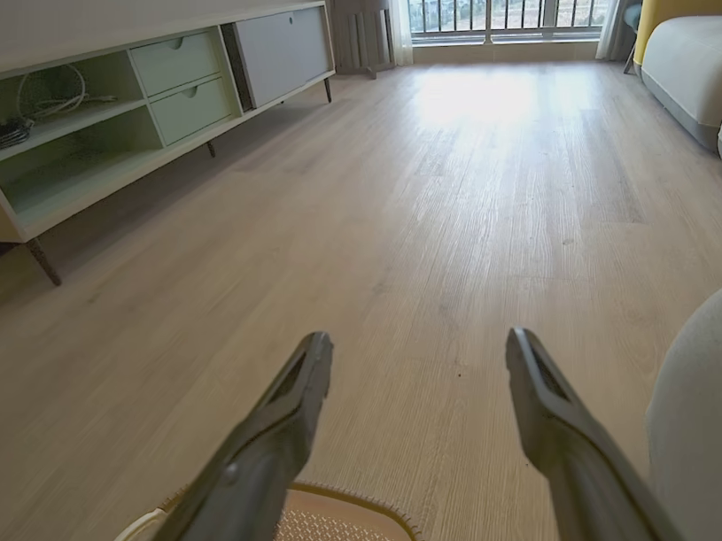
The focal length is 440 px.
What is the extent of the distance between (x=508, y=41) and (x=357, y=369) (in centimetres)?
327.1

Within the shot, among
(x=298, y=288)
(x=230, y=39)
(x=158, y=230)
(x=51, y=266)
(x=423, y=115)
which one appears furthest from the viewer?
(x=423, y=115)

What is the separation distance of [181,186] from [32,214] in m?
0.61

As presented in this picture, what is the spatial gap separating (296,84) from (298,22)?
0.30 metres

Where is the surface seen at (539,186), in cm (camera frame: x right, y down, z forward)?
(57.3, -27.0, 134.8)

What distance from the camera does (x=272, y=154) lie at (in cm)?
193.6

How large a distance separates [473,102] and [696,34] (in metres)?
1.03

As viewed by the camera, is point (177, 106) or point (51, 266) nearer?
point (51, 266)

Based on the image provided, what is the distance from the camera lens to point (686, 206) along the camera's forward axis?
1.11 metres

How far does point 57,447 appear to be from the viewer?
0.78 m

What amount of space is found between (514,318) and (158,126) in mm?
1260

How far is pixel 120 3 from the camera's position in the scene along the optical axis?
162.2 cm

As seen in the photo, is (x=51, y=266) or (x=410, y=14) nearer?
(x=51, y=266)

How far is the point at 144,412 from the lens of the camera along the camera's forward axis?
818mm

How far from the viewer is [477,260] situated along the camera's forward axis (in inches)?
41.44

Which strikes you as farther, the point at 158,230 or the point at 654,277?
the point at 158,230

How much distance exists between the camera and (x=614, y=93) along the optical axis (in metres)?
2.15

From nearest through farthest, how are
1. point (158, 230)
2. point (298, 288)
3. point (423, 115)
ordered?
point (298, 288) → point (158, 230) → point (423, 115)

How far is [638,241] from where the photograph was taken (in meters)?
1.02

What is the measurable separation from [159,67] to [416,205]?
3.029 feet

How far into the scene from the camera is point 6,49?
1.31m

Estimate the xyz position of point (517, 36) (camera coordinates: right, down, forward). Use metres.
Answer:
(1.198, -1.797, 3.224)

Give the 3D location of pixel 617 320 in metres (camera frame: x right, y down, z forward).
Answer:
(0.505, 0.098, 0.808)
